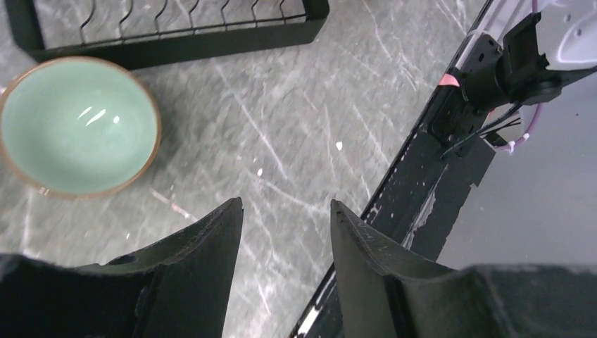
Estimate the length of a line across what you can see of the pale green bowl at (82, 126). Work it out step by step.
Real size ≈ 11.8 cm
Edges: (80, 57), (80, 196)
Size in pixels = 196 − 57 = 139 px
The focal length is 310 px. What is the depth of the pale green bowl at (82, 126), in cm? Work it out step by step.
Distance = focal length × real size / size in pixels = 310 × 11.8 / 139 = 26.3 cm
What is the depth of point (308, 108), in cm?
38.0
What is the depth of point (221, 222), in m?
0.108
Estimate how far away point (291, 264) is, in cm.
35.1
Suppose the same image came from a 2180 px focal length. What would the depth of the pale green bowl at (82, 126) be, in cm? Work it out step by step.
Distance = focal length × real size / size in pixels = 2180 × 11.8 / 139 = 185.1 cm
